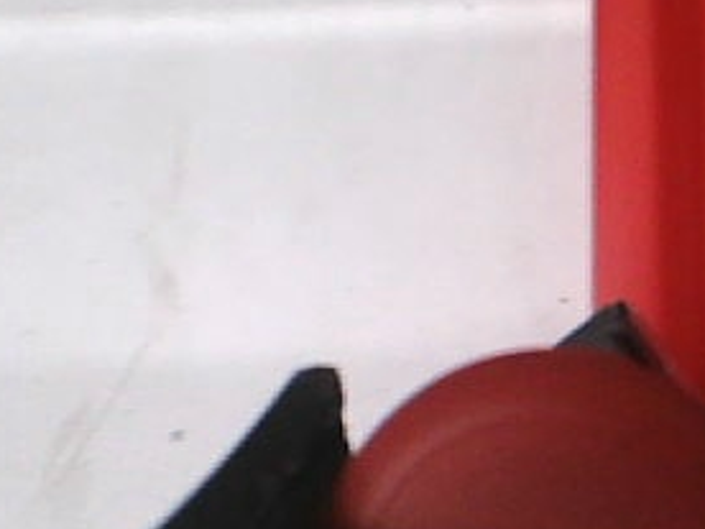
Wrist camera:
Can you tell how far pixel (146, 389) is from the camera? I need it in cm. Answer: 29.5 cm from the camera.
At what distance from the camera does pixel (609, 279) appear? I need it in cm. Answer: 24.7 cm from the camera.
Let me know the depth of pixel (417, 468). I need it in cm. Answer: It's about 9.1 cm away.
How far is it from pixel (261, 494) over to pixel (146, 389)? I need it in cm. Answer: Estimated: 20.4 cm.
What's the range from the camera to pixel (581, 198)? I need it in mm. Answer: About 281 mm from the camera.
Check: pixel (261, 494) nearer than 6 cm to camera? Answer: no
